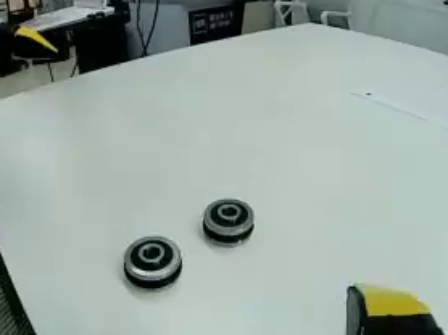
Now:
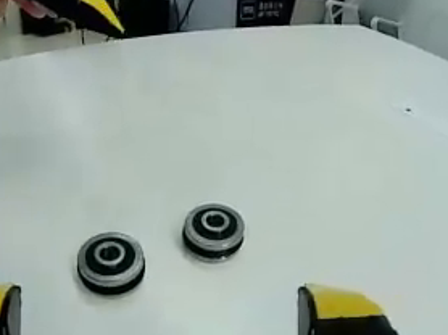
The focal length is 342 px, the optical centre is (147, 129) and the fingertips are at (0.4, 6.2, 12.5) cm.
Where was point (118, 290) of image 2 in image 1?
[161, 283]
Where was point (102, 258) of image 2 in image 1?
[145, 257]
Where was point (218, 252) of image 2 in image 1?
[234, 236]
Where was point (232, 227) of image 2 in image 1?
[244, 216]
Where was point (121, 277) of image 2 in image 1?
[163, 272]
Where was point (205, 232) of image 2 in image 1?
[222, 222]
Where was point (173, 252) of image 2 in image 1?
[197, 242]
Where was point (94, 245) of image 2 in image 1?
[137, 247]
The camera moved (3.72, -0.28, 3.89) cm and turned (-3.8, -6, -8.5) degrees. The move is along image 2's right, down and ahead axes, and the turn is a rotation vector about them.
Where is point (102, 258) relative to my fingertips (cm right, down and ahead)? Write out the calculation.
Same point in image 1: (145, 257)
Lens distortion: small
Without the rotation = (145, 257) rotated by (3.8, 6, 8.5) degrees = (164, 233)
Parallax in x = 164 - 102 = 62 px
Pixels from centre = 164 - 147 = 17 px
Depth = (focal length · move right - pixels from centre · move ahead) / parallax = (342 · 3.72 - 17 · 3.89) / 62 = (1272.24 - 66.13) / 62 = 1206.11 / 62 = 19.5 cm
Right of the camera ≈ -2.7 cm
Down from the camera ≈ 7.8 cm
From the fingertips = (right, down, depth) - fingertips = (-2.7, 7.8, 19.5) - (0.4, 6.2, 12.5) = (-3.1, 1.6, 7.0) cm
Would closing now pinch that exact spot? no
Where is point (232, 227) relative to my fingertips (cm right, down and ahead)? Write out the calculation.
Same point in image 1: (244, 216)
Lens distortion: small
Without the rotation = (244, 216) rotated by (3.8, 6, 8.5) degrees = (269, 211)
Parallax in x = 269 - 232 = 37 px
Pixels from centre = 269 - 147 = 122 px
Depth = (focal length · move right - pixels from centre · move ahead) / parallax = (342 · 3.72 - 122 · 3.89) / 37 = (1272.24 - 474.58) / 37 = 797.66 / 37 = 21.6 cm
Right of the camera ≈ 5.6 cm
Down from the camera ≈ 6.5 cm
From the fingertips = (right, down, depth) - fingertips = (5.6, 6.5, 21.6) - (0.4, 6.2, 12.5) = (5.2, 0.3, 9.1) cm
Would closing now pinch that exact spot? no
